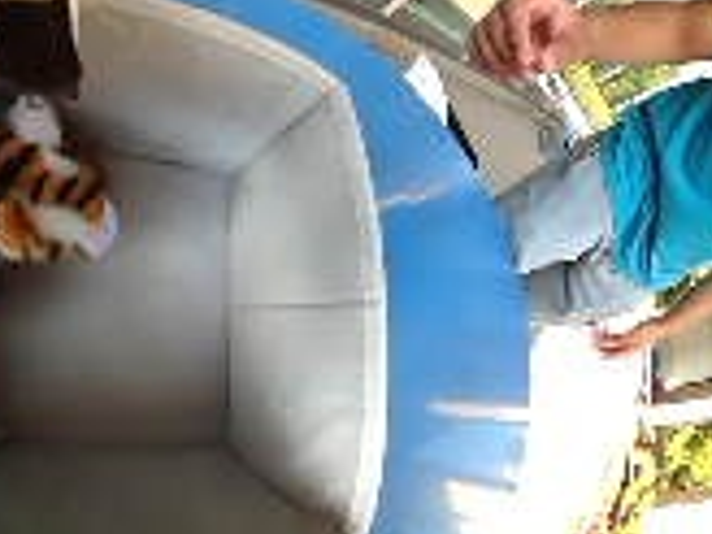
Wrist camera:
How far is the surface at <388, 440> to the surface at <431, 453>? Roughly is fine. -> Estimated: 87mm.
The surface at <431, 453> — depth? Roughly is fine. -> Roughly 390mm from the viewpoint.
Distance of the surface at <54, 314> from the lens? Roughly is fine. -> About 159mm from the camera.
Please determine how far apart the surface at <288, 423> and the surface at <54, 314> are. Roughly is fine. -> Estimated: 163mm.
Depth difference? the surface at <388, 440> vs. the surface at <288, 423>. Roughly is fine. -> I'd say 174mm.
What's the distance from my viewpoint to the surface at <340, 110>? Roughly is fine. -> Roughly 150mm from the viewpoint.
